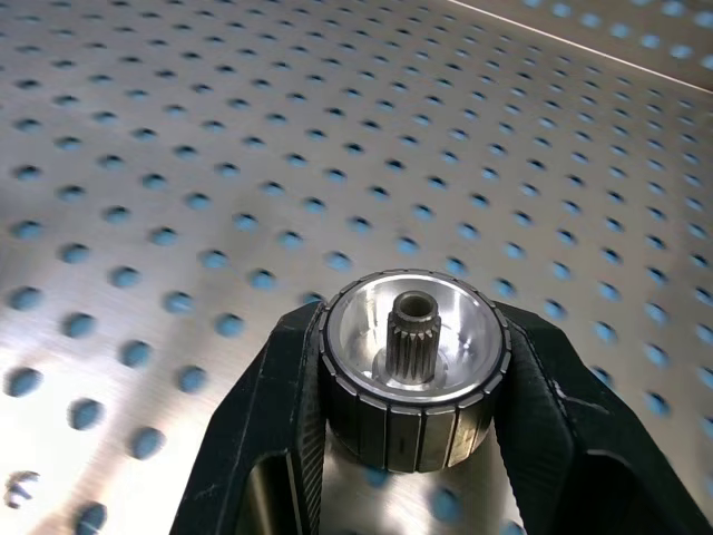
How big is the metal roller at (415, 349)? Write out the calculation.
Physical span ≈ 3.9 cm
Edge pixels: (415, 270), (415, 470)
Span in the image = 470 - 270 = 200 px
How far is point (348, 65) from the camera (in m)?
0.193
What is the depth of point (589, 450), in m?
0.057
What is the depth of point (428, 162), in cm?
16.3
